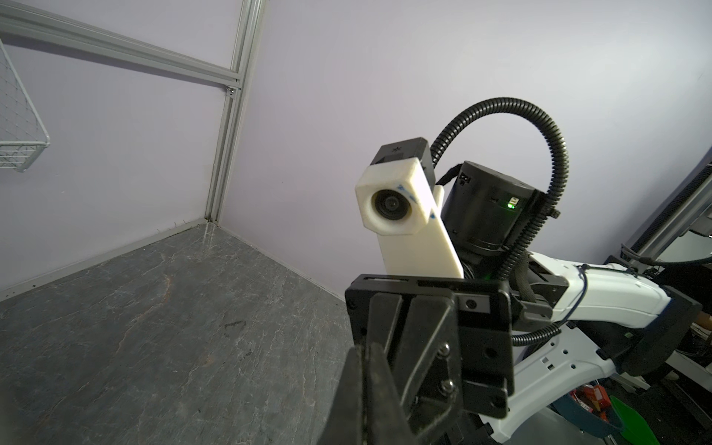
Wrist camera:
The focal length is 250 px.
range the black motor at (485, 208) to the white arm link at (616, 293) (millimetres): 236
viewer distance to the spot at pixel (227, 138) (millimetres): 701
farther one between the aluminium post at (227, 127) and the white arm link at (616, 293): aluminium post
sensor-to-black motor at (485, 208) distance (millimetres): 188
